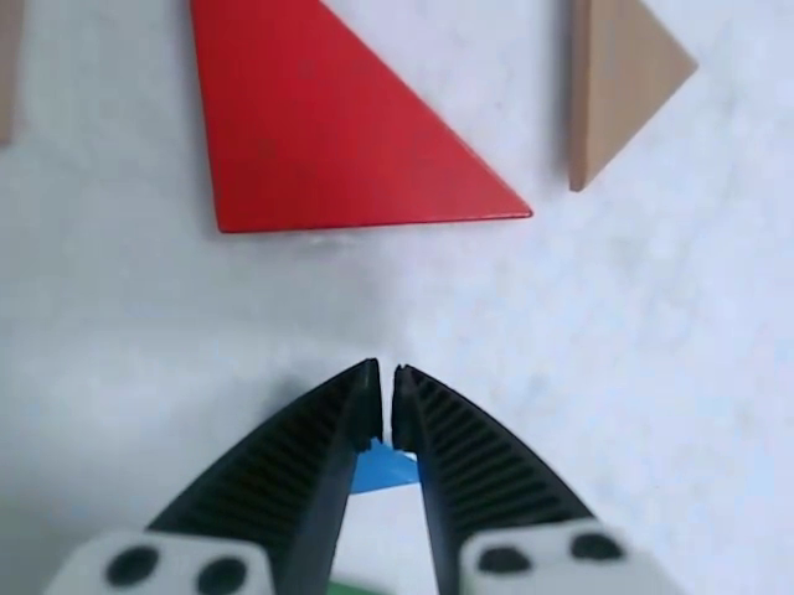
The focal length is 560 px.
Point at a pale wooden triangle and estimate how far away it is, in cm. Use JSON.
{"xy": [619, 86], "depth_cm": 11.2}
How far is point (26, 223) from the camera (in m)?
0.12
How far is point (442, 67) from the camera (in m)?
0.12
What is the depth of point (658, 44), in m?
0.11
